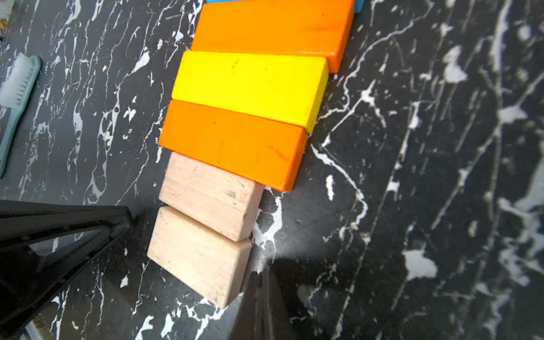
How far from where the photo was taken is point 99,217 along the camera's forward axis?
4.58 inches

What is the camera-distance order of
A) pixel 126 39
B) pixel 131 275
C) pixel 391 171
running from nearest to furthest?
pixel 391 171 → pixel 131 275 → pixel 126 39

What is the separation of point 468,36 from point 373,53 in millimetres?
33

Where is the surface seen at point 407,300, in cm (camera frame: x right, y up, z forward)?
(5.6, -4.7, 7.4)

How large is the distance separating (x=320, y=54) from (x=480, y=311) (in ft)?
0.353

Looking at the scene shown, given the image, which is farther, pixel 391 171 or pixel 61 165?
pixel 61 165

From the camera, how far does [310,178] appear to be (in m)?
0.094

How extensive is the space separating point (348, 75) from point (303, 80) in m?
0.026

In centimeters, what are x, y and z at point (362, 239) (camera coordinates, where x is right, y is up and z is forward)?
(4.3, -2.7, 8.2)

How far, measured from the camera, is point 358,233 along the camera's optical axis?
8.3 cm

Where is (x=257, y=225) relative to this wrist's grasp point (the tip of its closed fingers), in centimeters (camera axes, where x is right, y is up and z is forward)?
(-0.4, 2.4, 0.7)

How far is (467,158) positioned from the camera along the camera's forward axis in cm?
7.2

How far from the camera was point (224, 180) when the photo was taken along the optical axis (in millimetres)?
96

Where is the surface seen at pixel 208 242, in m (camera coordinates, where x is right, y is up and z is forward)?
(-0.028, -0.033, 0.096)

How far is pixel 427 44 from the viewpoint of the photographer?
3.20 inches

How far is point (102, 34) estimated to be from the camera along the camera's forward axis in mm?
189

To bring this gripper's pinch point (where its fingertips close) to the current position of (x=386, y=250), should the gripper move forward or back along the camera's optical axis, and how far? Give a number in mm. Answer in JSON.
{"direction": "back", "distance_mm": 17}

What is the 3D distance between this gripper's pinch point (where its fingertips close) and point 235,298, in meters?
0.021

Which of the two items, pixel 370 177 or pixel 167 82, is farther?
pixel 167 82

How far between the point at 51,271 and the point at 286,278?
0.469 ft

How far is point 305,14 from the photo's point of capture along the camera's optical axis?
3.49 inches

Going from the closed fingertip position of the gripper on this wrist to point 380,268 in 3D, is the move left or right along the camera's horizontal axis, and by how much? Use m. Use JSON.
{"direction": "right", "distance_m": 0.048}

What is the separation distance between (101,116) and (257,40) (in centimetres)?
16.4

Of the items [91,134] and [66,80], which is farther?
[66,80]

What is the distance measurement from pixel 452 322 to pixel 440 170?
0.051 meters

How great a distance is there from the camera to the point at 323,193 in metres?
0.091

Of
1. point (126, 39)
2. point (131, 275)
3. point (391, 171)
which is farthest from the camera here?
point (126, 39)
